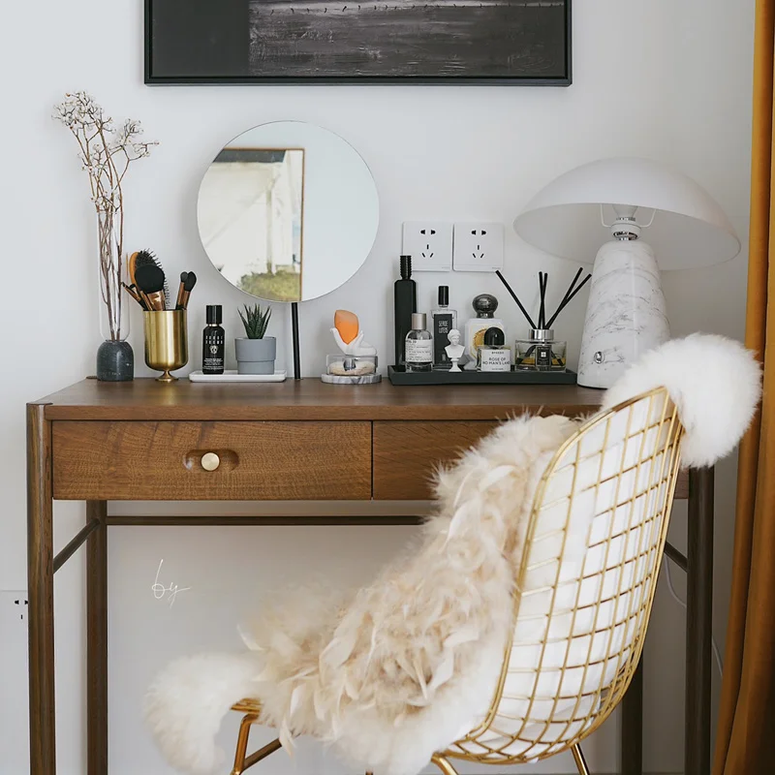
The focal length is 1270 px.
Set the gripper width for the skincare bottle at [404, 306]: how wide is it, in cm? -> I'd say 3.8 cm.
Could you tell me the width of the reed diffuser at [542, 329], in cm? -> Around 6.5 cm, I'd say.
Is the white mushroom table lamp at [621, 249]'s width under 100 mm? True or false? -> False.
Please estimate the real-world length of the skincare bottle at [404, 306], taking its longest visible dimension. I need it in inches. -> close to 7.0 in
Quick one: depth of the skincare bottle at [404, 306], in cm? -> It's 209.0 cm away.
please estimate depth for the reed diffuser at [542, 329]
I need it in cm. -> 206.0 cm, roughly.
